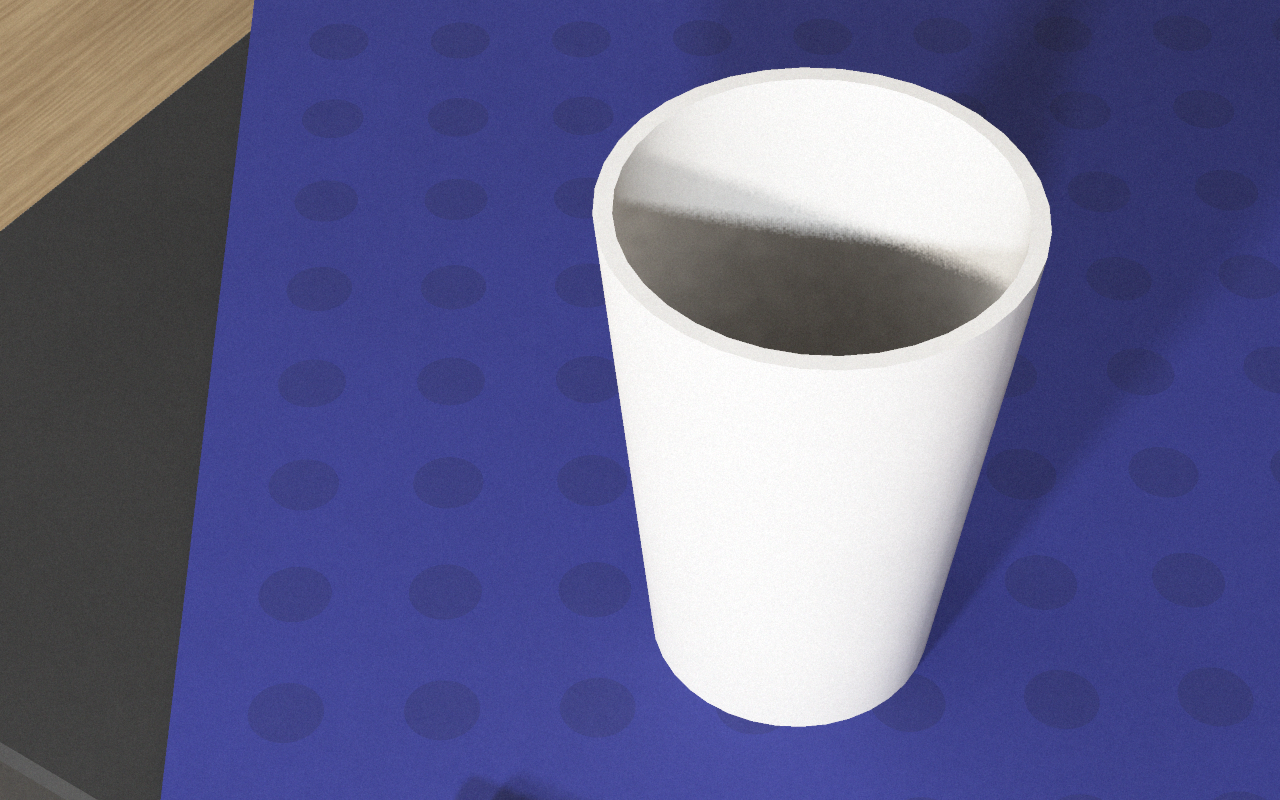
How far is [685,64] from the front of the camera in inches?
23.19

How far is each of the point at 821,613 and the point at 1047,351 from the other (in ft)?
0.375

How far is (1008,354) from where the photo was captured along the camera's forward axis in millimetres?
406

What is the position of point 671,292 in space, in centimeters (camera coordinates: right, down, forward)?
(0.5, -1.8, 44.5)

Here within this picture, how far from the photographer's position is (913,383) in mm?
391

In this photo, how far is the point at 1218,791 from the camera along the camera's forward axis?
452 mm

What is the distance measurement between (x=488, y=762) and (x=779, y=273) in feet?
0.316

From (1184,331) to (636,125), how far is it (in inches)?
6.11

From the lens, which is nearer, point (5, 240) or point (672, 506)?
point (672, 506)

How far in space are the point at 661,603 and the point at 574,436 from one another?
0.062 metres

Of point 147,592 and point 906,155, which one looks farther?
point 147,592

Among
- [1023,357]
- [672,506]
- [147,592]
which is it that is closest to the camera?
[672,506]

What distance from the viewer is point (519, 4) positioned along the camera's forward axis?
604mm

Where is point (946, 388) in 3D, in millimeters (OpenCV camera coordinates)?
(45, -2, 396)

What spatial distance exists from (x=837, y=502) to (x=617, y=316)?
4.4cm

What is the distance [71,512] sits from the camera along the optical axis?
1.624 feet

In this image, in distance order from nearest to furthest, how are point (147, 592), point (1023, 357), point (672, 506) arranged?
point (672, 506) < point (147, 592) < point (1023, 357)

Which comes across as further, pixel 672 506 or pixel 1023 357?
pixel 1023 357

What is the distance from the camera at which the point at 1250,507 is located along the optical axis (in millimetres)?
498

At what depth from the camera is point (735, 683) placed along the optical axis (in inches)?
17.88

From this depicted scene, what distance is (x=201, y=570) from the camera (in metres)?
0.484

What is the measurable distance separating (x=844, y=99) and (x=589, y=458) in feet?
0.333

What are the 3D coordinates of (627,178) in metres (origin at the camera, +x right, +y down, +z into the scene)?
(-0.002, -0.035, 0.419)
